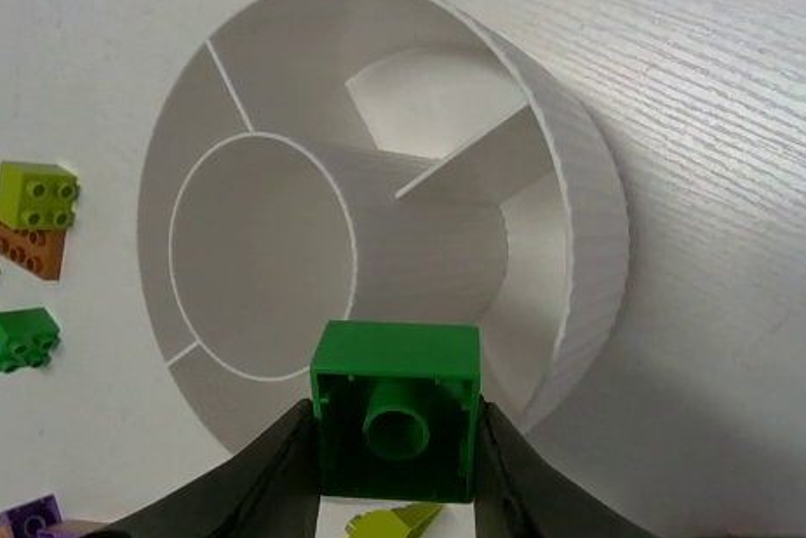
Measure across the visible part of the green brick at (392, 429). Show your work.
True size: about 3.6 cm
Opposite edges: (390, 497), (397, 323)
Size in the image = sqrt((397 - 390)^2 + (497 - 323)^2) = 174 px
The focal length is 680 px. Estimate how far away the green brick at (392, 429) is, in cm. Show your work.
Distance = focal length * true size / size in the image = 680 * 3.6 / 174 = 14.1 cm
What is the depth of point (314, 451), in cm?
13.0
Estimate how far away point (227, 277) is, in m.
0.195
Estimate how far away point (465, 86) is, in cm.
24.0
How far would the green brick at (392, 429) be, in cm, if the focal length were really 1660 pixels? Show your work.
Distance = focal length * true size / size in the image = 1660 * 3.6 / 174 = 34.3 cm
